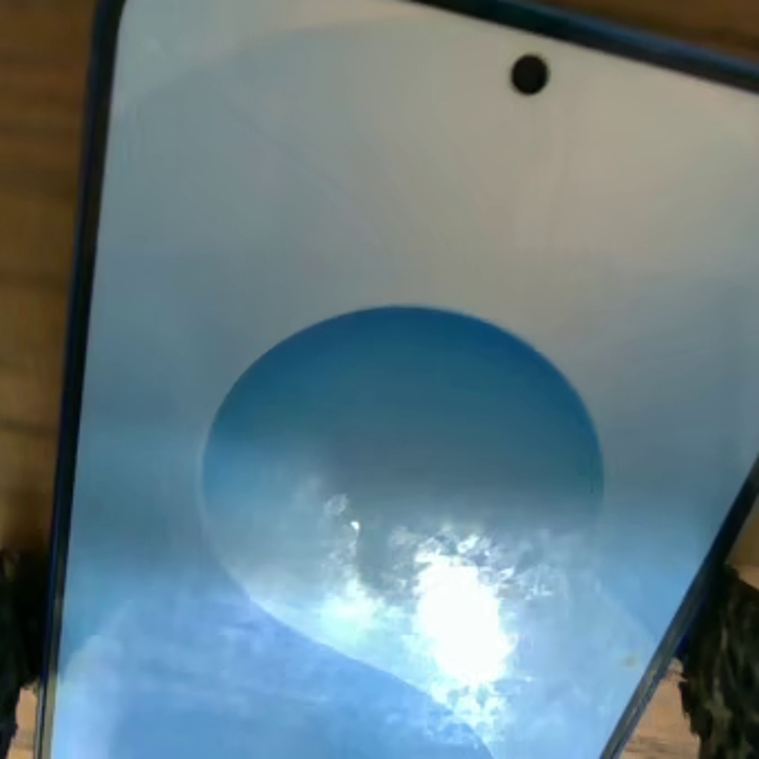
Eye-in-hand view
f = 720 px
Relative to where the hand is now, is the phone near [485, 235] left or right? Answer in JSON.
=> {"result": "right"}
